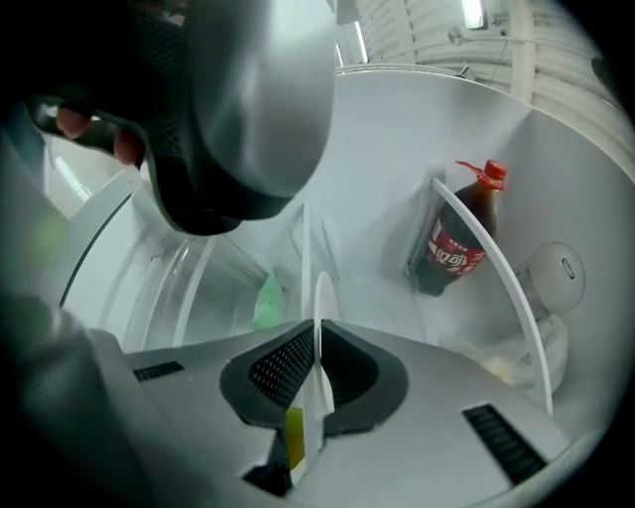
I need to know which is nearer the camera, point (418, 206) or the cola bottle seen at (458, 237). cola bottle seen at (458, 237)
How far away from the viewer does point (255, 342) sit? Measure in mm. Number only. 67
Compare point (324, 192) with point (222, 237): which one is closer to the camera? point (324, 192)
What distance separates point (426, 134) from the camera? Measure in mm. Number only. 138
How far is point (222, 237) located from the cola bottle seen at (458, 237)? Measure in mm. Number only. 394
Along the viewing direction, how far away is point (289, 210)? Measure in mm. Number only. 231
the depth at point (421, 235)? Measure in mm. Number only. 274
